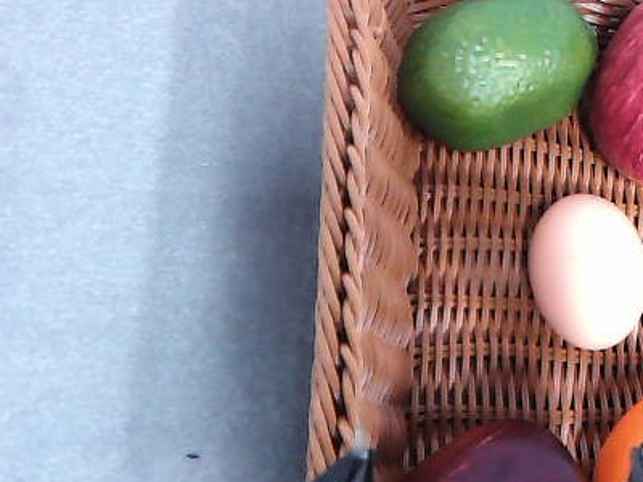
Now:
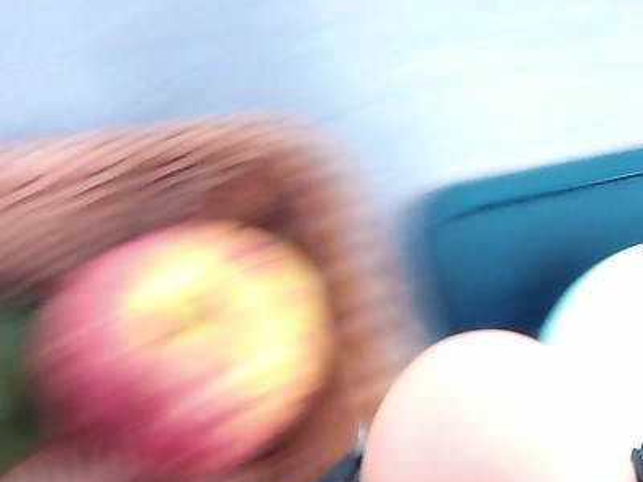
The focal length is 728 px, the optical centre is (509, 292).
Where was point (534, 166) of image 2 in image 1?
out of view
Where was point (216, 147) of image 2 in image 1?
out of view
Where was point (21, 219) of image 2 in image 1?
out of view
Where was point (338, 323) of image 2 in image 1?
out of view
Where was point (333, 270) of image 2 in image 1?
out of view
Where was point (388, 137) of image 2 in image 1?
out of view
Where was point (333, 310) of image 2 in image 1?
out of view
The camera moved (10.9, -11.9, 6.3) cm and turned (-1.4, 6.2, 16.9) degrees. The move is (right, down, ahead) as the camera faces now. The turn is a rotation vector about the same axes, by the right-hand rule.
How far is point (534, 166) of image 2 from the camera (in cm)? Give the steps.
In image 1: out of view, so can't triangulate
Estimated depth ~ 34.8 cm
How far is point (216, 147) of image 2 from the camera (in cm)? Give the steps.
In image 1: out of view, so can't triangulate
Estimated depth ~ 23.9 cm
